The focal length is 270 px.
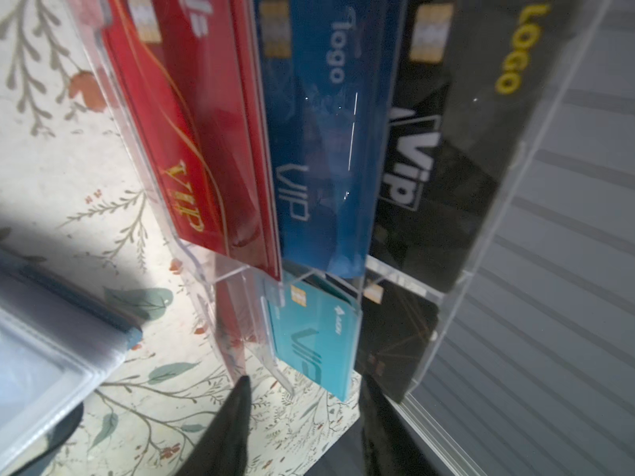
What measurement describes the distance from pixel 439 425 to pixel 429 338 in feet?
2.161

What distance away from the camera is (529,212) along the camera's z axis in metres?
0.346

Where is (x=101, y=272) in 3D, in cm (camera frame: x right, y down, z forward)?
(-9.5, 1.4, 11.2)

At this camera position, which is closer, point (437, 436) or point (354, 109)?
point (354, 109)

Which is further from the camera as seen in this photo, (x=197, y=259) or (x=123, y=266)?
(x=197, y=259)

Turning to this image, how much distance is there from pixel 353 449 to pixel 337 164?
27.59 inches

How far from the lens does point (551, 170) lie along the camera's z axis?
1.033ft

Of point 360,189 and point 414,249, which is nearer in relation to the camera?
point 360,189

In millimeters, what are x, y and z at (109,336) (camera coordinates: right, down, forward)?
(-89, 39, 109)

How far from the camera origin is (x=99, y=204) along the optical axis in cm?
10.0

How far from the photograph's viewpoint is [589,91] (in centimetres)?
27.2

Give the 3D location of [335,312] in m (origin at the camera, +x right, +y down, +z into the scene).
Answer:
(0.008, 0.031, 0.120)

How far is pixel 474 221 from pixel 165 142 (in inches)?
4.06

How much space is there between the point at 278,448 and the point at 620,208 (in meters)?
0.469

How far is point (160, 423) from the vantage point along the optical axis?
18.3 cm

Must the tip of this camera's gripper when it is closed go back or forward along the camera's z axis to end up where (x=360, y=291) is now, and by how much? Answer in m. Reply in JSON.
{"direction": "forward", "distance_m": 0.018}

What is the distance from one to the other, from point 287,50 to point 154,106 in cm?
4.5

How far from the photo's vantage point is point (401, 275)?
114 mm

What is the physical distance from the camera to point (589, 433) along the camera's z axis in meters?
0.381

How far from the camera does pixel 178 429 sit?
7.85 inches

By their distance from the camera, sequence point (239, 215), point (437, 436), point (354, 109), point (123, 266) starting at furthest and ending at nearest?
point (437, 436), point (123, 266), point (239, 215), point (354, 109)

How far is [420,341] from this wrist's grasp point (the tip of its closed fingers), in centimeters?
6.3

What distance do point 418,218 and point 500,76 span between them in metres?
0.043

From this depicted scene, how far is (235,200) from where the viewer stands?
90mm

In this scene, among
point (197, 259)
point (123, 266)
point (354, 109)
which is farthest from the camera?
point (197, 259)

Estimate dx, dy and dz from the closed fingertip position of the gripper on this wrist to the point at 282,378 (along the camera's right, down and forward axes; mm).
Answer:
(-31, 82, 176)

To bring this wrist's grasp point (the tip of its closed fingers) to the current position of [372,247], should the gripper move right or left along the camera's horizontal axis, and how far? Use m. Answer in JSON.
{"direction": "right", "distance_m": 0.029}
